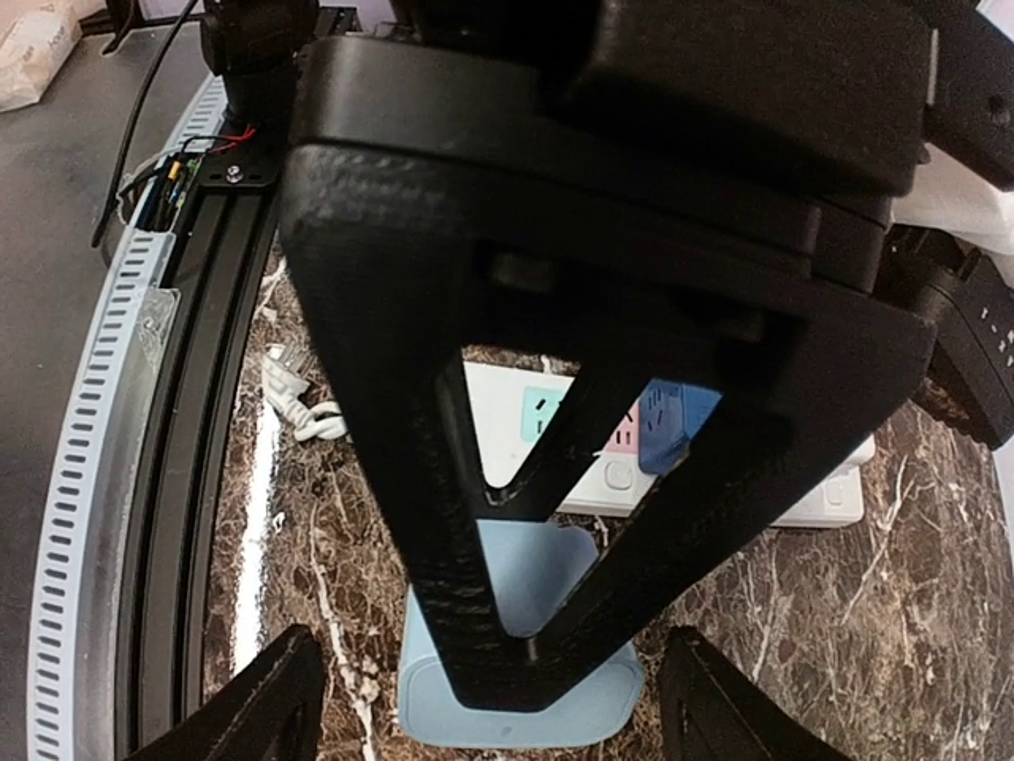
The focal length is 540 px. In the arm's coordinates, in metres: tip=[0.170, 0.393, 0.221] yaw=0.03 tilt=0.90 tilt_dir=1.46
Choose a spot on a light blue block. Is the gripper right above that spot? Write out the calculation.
Light blue block: pixel (539, 728)
Spot straight below the gripper: (494, 657)
Offset right in the picture ≈ 0.008 m
Offset up in the picture ≈ -0.013 m
Picture right, in the arm's axes = (cos(yaw), sin(yaw)) = (cos(0.03), sin(0.03)) = (1.000, 0.030)
Picture up, in the arm's axes = (-sin(yaw), cos(yaw)) = (-0.030, 1.000)
Move = offset right × picture right + offset up × picture up = 0.008 × (1.000, 0.030) + (-0.013) × (-0.030, 1.000) = (0.008, -0.013) m
Target = tip + move = (0.170, 0.393) + (0.008, -0.013) = (0.178, 0.380) m
Distance to move = √(0.008² + (-0.013)²) = 0.015 m
Lined up (within 0.02 m)? 0.015 < 0.02, so yes
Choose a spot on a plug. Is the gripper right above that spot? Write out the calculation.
Plug: pixel (674, 422)
Spot straight below the gripper: (494, 657)
Offset right in the picture ≈ 0.116 m
Offset up in the picture ≈ 0.103 m
Picture right, in the arm's axes = (cos(yaw), sin(yaw)) = (cos(0.03), sin(0.03)) = (1.000, 0.030)
Picture up, in the arm's axes = (-sin(yaw), cos(yaw)) = (-0.030, 1.000)
Move = offset right × picture right + offset up × picture up = 0.116 × (1.000, 0.030) + 0.103 × (-0.030, 1.000) = (0.113, 0.106) m
Target = tip + move = (0.170, 0.393) + (0.113, 0.106) = (0.283, 0.499) m
Distance to move = √(0.113² + 0.106²) = 0.155 m
Lined up (within 0.02 m)? 0.155 ≥ 0.02, so no
